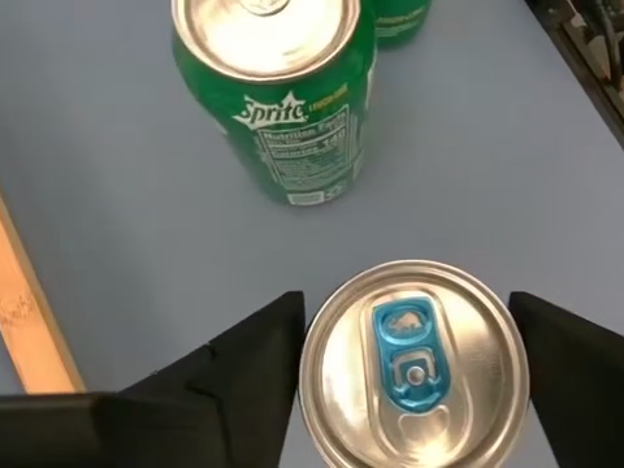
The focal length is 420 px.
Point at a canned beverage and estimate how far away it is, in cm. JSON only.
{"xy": [412, 368], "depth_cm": 9.1}
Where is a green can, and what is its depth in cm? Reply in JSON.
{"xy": [393, 31], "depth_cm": 23.8}
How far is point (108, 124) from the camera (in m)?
0.246
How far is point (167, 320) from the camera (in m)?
0.221
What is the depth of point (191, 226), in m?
0.235
